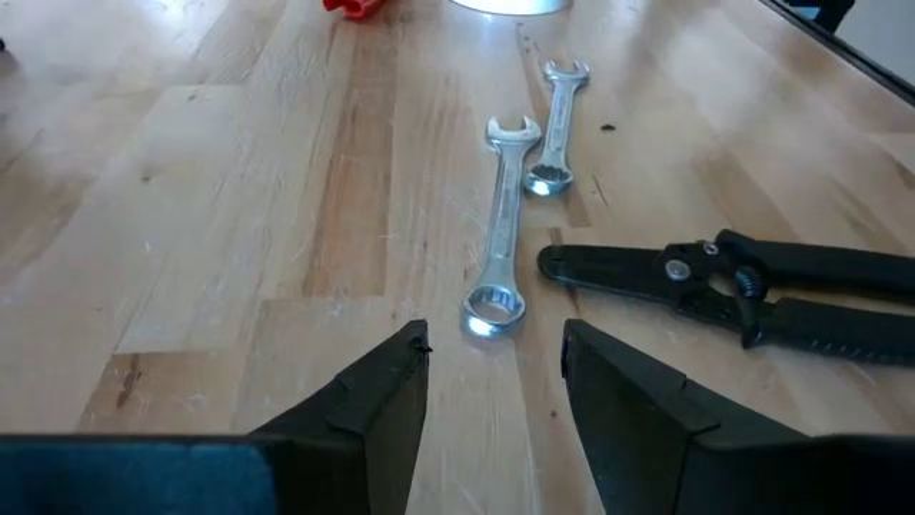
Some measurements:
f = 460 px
After a 90-degree counterclockwise rotation of the image, is the pliers @ (662, 276) positioned below or above the wrench @ (493, 301)?
above
After rotating the image 360 degrees, does the wrench @ (493, 301) appear to the left of the pliers @ (662, 276)?
yes
